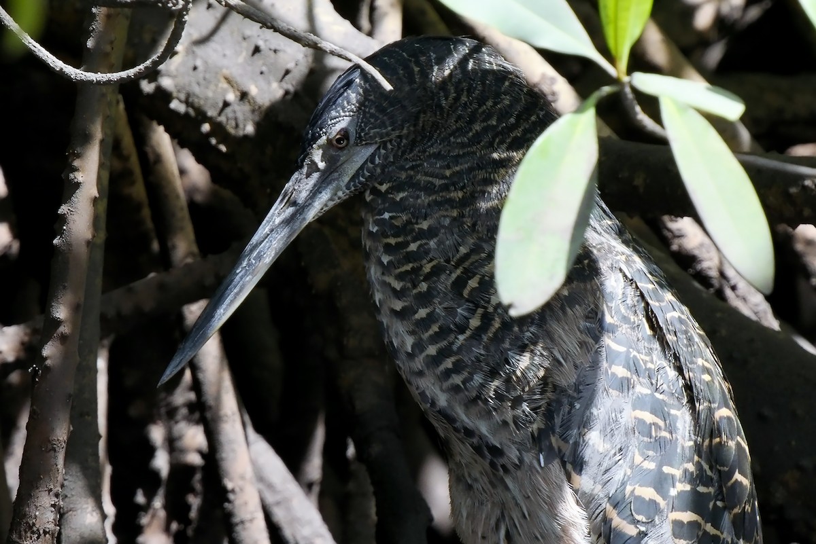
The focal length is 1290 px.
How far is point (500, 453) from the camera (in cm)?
68.9
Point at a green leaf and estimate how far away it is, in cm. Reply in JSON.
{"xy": [547, 212], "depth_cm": 42.2}
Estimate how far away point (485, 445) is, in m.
0.69
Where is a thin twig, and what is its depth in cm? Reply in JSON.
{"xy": [640, 113], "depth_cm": 51.7}
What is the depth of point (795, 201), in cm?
73.5
